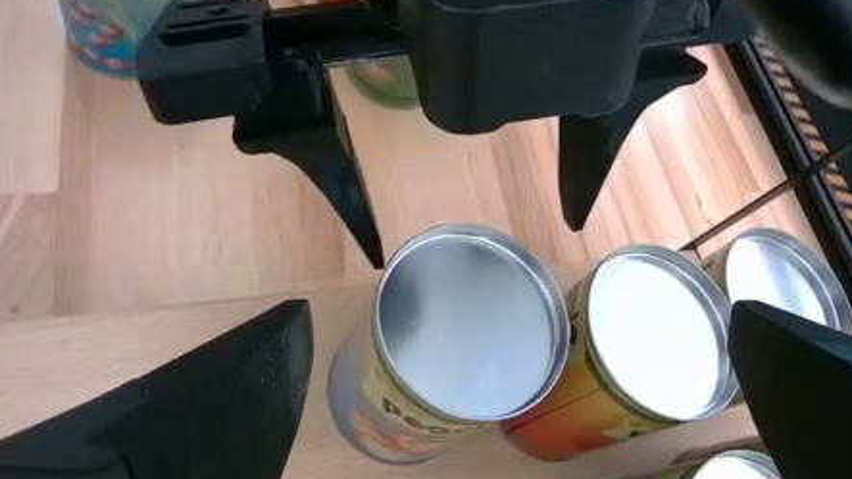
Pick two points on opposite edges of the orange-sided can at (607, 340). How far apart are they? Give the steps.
Actual size: about 6.1 cm
Edge pixels: (588, 275), (636, 435)
Size in pixels = sqrt((636 - 588)^2 + (435 - 275)^2) = 167 px
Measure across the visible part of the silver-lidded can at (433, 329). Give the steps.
Actual size: about 6.1 cm
Edge pixels: (395, 255), (484, 428)
Size in pixels = sqrt((484 - 395)^2 + (428 - 255)^2) = 195 px
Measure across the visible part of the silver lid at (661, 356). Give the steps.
Actual size: about 6.7 cm
Edge pixels: (653, 247), (666, 418)
Size in pixels = sqrt((666 - 653)^2 + (418 - 247)^2) = 171 px
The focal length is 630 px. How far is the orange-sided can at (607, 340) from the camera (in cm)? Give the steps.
Depth = focal length * actual size / size in pixels = 630 * 6.1 / 167 = 23.0 cm
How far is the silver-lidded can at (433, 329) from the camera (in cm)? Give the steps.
Depth = focal length * actual size / size in pixels = 630 * 6.1 / 195 = 19.7 cm
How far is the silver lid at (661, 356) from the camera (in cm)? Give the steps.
Depth = focal length * actual size / size in pixels = 630 * 6.7 / 171 = 24.7 cm
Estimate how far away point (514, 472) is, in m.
0.287
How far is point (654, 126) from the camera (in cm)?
49.9
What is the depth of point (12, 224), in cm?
30.0
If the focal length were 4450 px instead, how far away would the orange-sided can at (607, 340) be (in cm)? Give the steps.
Depth = focal length * actual size / size in pixels = 4450 * 6.1 / 167 = 162.5 cm
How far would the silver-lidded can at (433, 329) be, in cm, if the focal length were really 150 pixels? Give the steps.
Depth = focal length * actual size / size in pixels = 150 * 6.1 / 195 = 4.7 cm
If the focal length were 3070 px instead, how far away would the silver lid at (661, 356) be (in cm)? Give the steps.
Depth = focal length * actual size / size in pixels = 3070 * 6.7 / 171 = 120.3 cm
